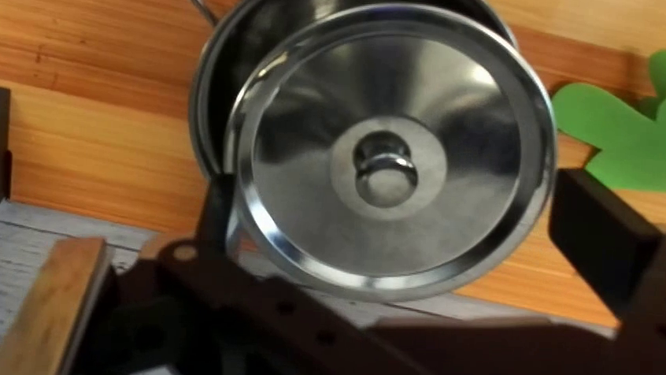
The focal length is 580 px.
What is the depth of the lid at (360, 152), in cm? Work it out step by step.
True size ≈ 9.1 cm
Edge pixels: (227, 152), (555, 152)
Apparent size = 555 − 227 = 328 px
Distance = focal length × true size / apparent size = 580 × 9.1 / 328 = 16.1 cm
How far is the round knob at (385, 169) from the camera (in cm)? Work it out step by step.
True size ≈ 2.1 cm
Edge pixels: (382, 131), (389, 207)
Apparent size = √((389 − 382)² + (207 − 131)²) = 76 px
Distance = focal length × true size / apparent size = 580 × 2.1 / 76 = 16.0 cm
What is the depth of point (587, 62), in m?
0.19
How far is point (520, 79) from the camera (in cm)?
15.2
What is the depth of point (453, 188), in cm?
16.3
